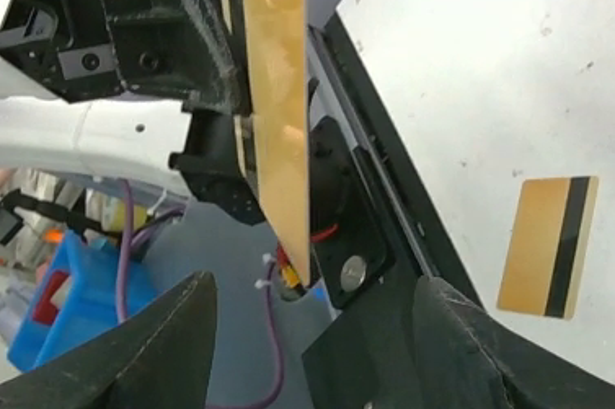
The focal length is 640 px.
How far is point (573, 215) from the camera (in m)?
0.373
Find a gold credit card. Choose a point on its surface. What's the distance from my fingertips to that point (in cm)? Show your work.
Where the fingertips would meet: pixel (313, 288), depth ≈ 14.9 cm
Gold credit card: pixel (555, 206), depth ≈ 38.5 cm
Ahead = object depth − fingertip depth = 38.5 − 14.9 = 23.6 cm
Right of the fingertips ≈ 14.1 cm
Down from the fingertips ≈ -2.0 cm
Total distance = √(ahead² + right² + down²) = √(23.6² + 14.1² + (-2.0)²) = 27.6 cm
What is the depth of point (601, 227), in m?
0.356
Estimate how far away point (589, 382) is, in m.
0.085
